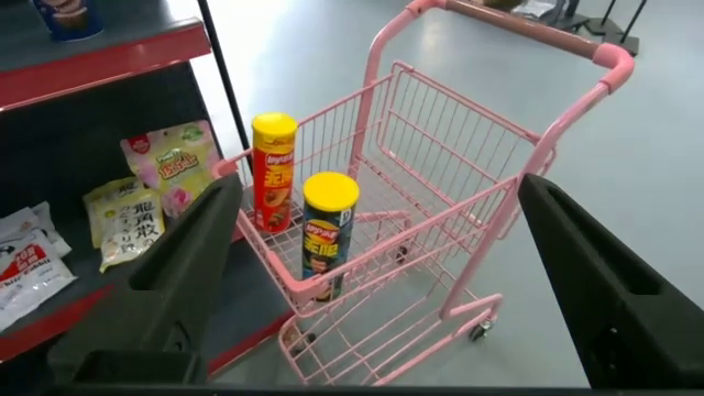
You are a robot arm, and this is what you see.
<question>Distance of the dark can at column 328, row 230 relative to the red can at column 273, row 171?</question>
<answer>It's about 0.18 m.</answer>
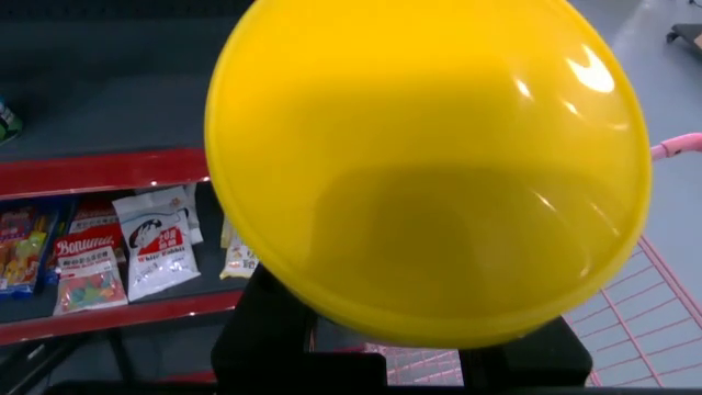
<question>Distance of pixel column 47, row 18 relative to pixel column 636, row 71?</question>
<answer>It's about 2.66 m.</answer>
